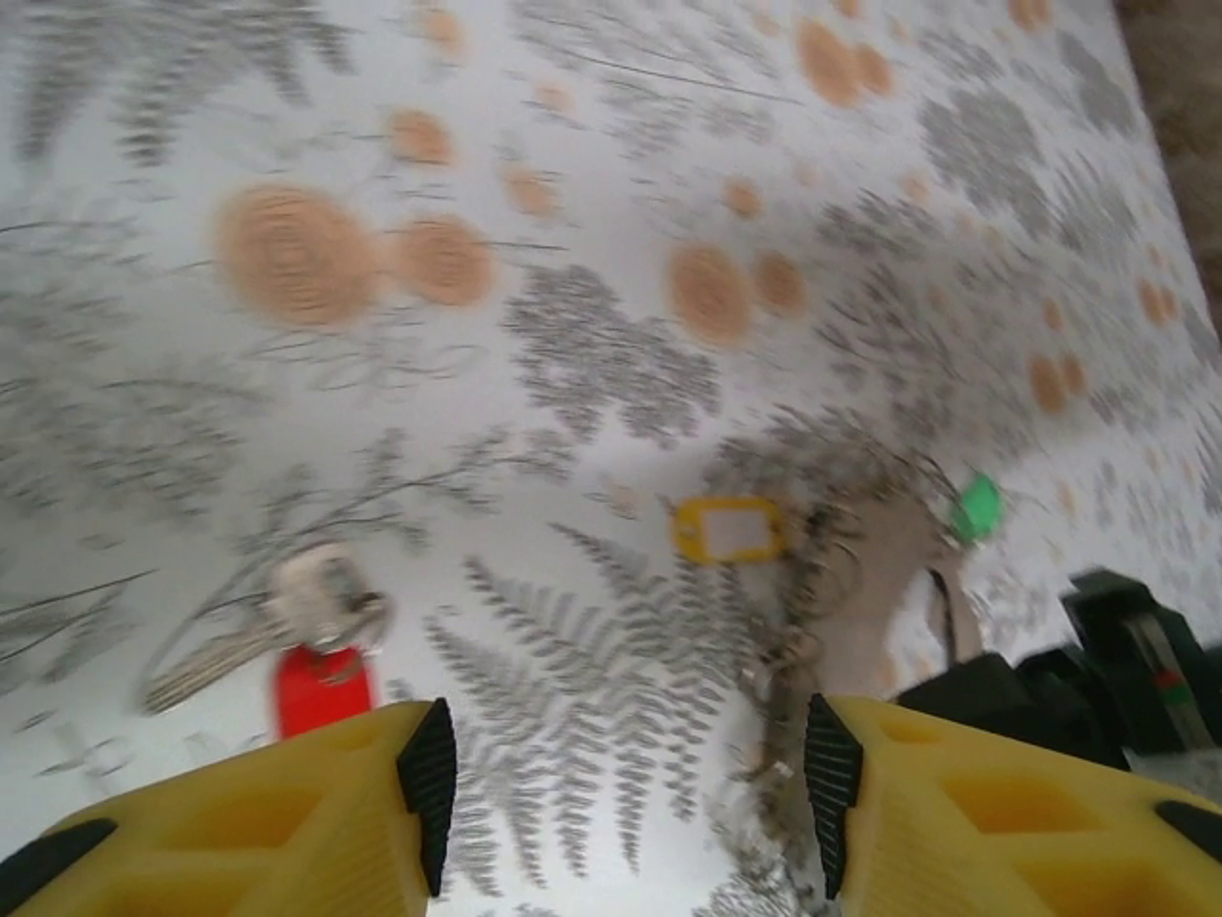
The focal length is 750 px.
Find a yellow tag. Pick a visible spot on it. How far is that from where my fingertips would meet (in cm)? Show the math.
Where the fingertips would meet: at (631, 731), depth ≈ 9.4 cm
Yellow tag: at (718, 530), depth ≈ 25.7 cm
Ahead = object depth - fingertip depth = 25.7 - 9.4 = 16.3 cm
Right of the fingertips ≈ 3.3 cm
Down from the fingertips ≈ -1.0 cm
Straight-line distance = sqrt(ahead^2 + right^2 + down^2) = sqrt(16.3^2 + 3.3^2 + (-1.0)^2) = 16.7 cm
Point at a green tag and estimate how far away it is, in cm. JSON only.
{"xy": [978, 514], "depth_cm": 35.0}
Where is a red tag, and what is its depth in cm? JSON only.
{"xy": [319, 688], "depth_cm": 17.2}
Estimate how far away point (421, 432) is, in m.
0.204
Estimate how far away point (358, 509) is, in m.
0.190
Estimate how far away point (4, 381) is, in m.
0.154
